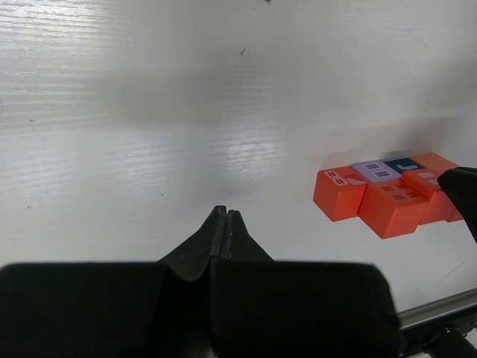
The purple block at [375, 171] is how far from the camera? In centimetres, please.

I'd estimate 23.0 cm.

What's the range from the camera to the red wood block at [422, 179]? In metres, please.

It's roughly 0.211 m from the lens.

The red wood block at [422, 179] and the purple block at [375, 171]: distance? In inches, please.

It's about 1.3 in.

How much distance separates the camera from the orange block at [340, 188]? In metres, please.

It's roughly 0.211 m from the lens.

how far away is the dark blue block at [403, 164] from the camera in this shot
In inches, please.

I'd estimate 9.6 in.

